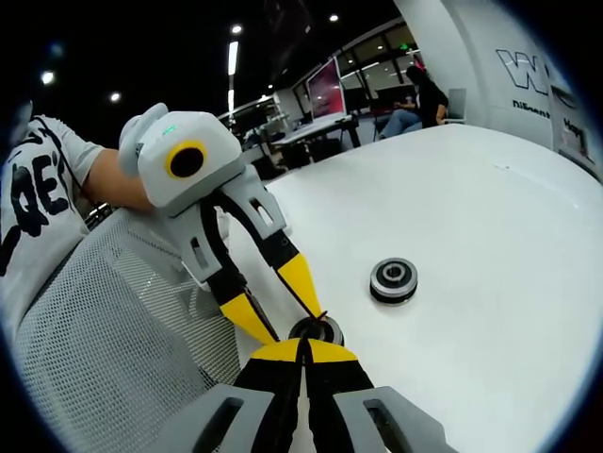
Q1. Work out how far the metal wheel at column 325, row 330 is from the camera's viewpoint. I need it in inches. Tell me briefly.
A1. Estimated at 5.3 inches.

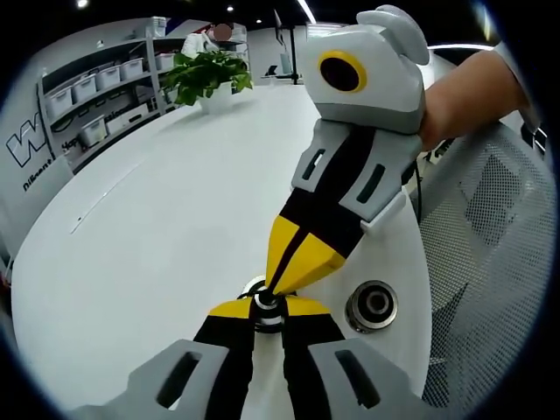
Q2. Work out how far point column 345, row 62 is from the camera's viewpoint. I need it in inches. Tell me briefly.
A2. Estimated at 2.6 inches.

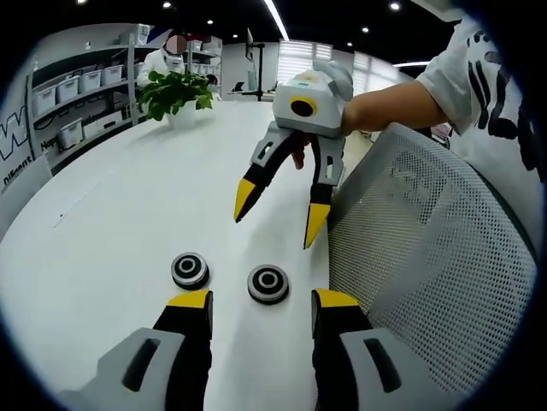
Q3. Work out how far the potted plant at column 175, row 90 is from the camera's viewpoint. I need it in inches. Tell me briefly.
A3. Estimated at 22.0 inches.

